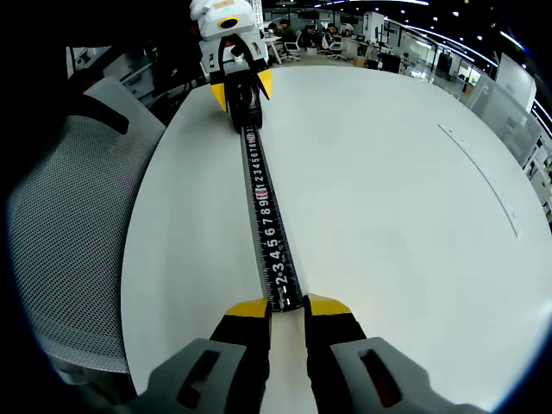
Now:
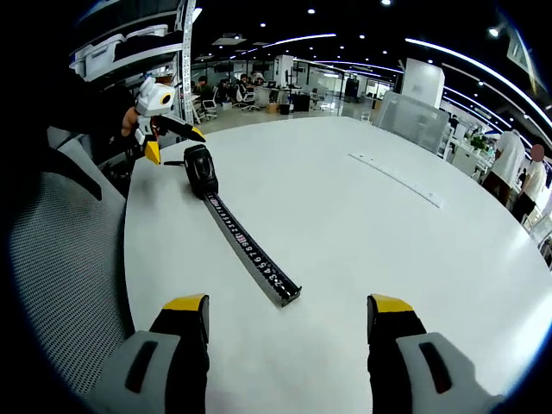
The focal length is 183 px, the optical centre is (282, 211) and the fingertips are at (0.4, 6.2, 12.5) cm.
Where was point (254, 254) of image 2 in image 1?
[267, 222]
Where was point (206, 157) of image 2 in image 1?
[249, 83]
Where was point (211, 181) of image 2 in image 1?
[253, 111]
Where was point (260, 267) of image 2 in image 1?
[268, 246]
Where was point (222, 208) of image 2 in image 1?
[258, 146]
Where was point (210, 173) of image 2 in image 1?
[253, 102]
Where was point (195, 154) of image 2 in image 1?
[237, 79]
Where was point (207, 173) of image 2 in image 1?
[248, 102]
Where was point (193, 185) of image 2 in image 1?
[233, 115]
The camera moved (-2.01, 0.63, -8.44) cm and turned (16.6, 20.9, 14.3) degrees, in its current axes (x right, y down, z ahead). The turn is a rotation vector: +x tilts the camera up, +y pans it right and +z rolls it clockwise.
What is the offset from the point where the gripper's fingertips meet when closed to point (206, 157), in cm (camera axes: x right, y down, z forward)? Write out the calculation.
In image 1: (249, 83)
Lens distortion: noticeable, but triangulation still works here
With the camera's turn undone = (249, 83) rotated by (-16.6, -20.9, -14.3) degrees = (156, 156)
Disparity in x = 156 - 206 = -50 px
Pixels from centre = 156 - 282 = -126 px
Depth = (focal length * move right - pixels from centre * move ahead) / disparity = (183 * (-2.01) - (-126) * (-8.44)) / (-50) = (-367.83 - 1063.44) / (-50) = -1431.27 / (-50) = 28.6 cm
Right of the camera ≈ -13.1 cm
Down from the camera ≈ -9.4 cm
Offset = (right, down, depth) - fingertips = (-13.1, -9.4, 28.6) - (0.4, 6.2, 12.5) = (-13.5, -15.6, 16.1) cm
Between the fingers? no
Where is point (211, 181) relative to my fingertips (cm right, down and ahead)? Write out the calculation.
In image 1: (253, 111)
Lens distortion: noticeable, but triangulation still works here
With the camera's turn undone = (253, 111) rotated by (-16.6, -20.9, -14.3) degrees = (165, 181)
Disparity in x = 165 - 211 = -46 px
Pixels from centre = 165 - 282 = -117 px
Depth = (focal length * move right - pixels from centre * move ahead) / disparity = (183 * (-2.01) - (-117) * (-8.44)) / (-46) = (-367.83 - 987.48) / (-46) = -1355.31 / (-46) = 29.5 cm
Right of the camera ≈ -12.2 cm
Down from the camera ≈ -5.2 cm
Offset = (right, down, depth) - fingertips = (-12.2, -5.2, 29.5) - (0.4, 6.2, 12.5) = (-12.6, -11.4, 17.0) cm
Between the fingers? no
